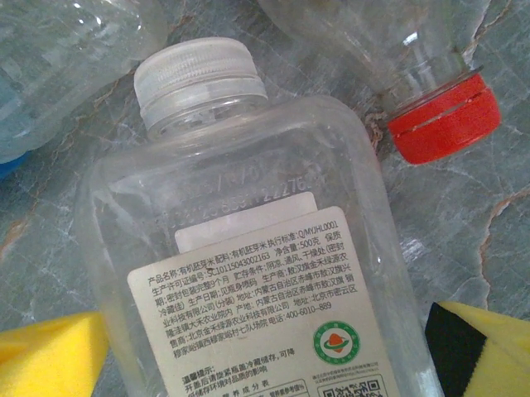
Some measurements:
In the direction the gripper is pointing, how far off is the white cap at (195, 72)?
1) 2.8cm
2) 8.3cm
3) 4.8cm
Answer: 1
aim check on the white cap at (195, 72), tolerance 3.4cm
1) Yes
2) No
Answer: 2
